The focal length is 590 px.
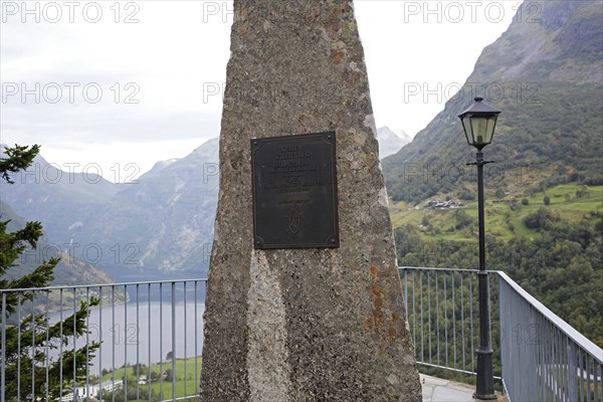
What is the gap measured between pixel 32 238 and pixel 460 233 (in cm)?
2231

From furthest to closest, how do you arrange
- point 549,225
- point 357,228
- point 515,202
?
point 515,202
point 549,225
point 357,228

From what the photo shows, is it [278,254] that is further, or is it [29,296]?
[29,296]

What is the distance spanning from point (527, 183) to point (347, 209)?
3463 centimetres

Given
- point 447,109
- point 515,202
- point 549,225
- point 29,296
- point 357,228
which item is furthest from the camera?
point 447,109

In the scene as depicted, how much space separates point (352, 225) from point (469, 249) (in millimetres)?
21739

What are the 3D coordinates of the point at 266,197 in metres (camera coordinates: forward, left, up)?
(3.94, 0.23, 0.02)

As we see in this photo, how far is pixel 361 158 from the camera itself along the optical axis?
3.67 meters

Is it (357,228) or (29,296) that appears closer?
(357,228)

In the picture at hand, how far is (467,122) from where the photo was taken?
21.1 ft

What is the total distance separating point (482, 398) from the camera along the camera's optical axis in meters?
5.83

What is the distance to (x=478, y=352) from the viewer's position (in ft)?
19.5

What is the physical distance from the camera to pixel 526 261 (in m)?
23.4

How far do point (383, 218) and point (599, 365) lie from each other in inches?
72.2

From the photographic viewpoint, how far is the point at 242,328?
3.97 meters

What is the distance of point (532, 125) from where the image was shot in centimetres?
4025

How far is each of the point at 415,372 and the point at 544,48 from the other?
67.3 meters

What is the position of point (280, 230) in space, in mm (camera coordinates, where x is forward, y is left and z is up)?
(3879, 136, -195)

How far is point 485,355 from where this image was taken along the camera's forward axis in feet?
19.3

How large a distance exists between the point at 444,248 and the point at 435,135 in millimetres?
27751

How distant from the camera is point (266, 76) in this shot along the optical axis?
399 centimetres

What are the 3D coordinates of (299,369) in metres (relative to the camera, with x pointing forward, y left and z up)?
(3.82, 0.01, -1.09)

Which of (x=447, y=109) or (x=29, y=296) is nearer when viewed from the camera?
(x=29, y=296)
